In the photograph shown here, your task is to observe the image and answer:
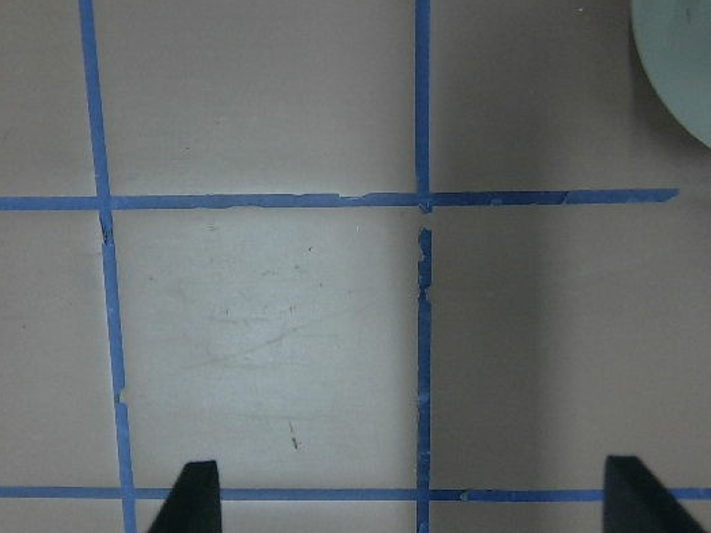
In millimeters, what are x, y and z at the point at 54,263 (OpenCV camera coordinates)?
(-228, -2, 478)

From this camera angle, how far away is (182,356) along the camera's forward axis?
19.25 inches

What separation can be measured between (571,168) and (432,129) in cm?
10.5

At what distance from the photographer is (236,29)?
438 millimetres

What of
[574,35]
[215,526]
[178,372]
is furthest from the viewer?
[178,372]

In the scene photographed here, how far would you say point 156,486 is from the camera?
0.51 m

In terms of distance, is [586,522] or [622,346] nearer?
[622,346]

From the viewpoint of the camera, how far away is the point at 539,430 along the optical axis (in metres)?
0.49

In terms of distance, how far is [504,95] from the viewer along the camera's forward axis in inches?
17.38

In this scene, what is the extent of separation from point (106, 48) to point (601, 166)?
0.36 meters

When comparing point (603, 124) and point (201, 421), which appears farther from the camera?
point (201, 421)

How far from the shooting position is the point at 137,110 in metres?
0.45

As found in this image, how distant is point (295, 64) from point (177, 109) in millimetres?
91

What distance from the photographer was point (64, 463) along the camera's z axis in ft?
1.68

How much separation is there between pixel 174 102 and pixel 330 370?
0.23m

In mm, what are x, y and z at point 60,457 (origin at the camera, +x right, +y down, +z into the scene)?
(-237, 154, 511)

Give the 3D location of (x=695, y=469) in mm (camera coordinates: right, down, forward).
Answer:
(266, 159, 496)

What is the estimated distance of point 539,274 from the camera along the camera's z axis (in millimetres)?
467

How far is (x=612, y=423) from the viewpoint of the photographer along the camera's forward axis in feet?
1.61

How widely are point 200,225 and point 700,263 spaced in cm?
37.1

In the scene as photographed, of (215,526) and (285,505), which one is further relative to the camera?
(285,505)

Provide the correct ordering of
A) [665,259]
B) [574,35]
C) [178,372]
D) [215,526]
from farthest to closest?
[178,372]
[665,259]
[574,35]
[215,526]

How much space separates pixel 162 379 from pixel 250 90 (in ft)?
0.76
